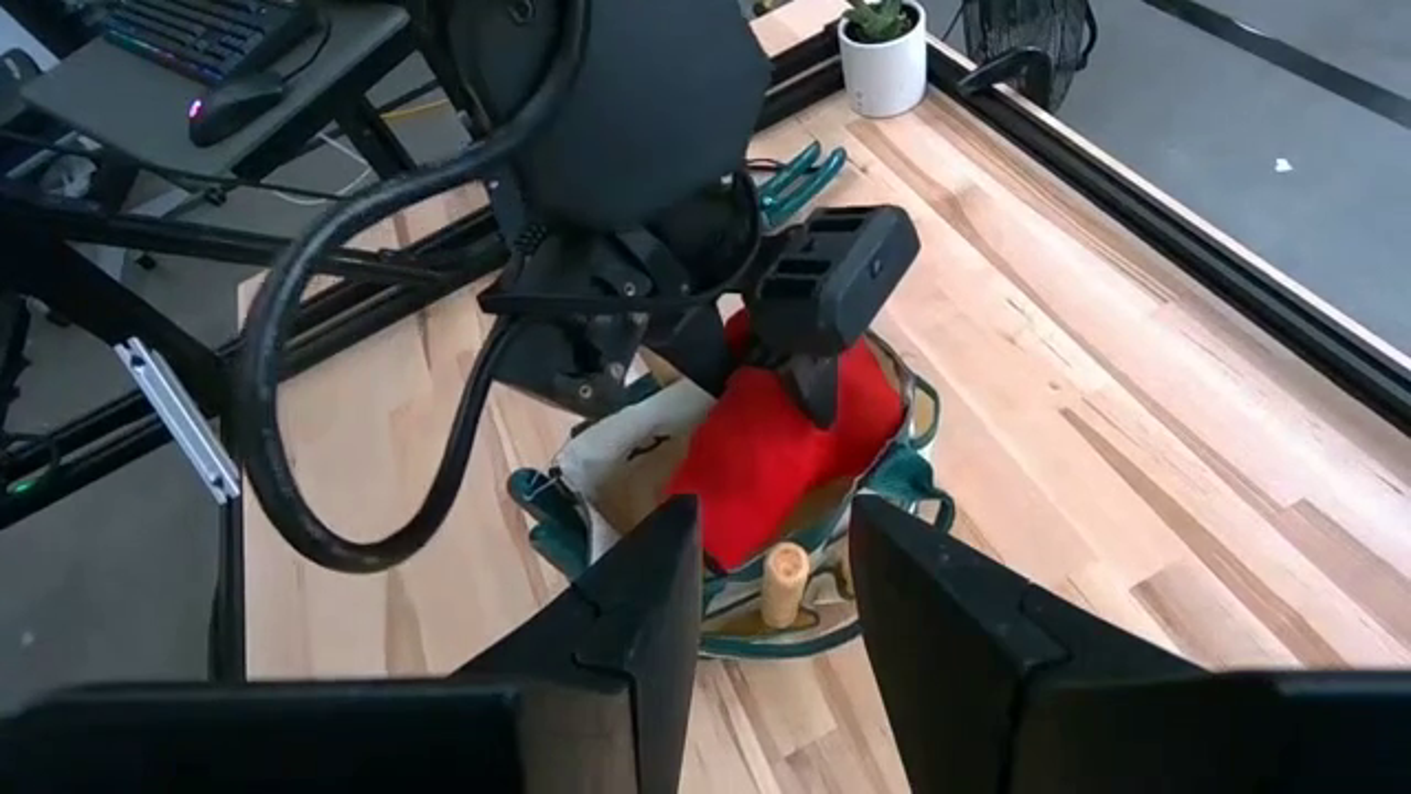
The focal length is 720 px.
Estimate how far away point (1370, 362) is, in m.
0.415
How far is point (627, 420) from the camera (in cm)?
37.9
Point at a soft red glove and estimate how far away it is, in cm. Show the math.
Location: (761, 455)
Endpoints: (730, 377), (814, 485)
Size in the image = √((814 - 730)² + (485 - 377)²) = 137 px
Real size ≈ 6.3 cm
Distance from the camera = focal length × real size / size in the image = 720 × 6.3 / 137 = 33.1 cm
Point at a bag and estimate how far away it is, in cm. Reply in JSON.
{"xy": [596, 495], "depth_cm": 36.3}
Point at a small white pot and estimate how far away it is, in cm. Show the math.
Location: (885, 67)
Endpoints: (843, 58), (924, 58)
Size in the image = 924 - 843 = 81 px
Real size ≈ 7.2 cm
Distance from the camera = focal length × real size / size in the image = 720 × 7.2 / 81 = 64.0 cm
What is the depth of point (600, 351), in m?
0.237
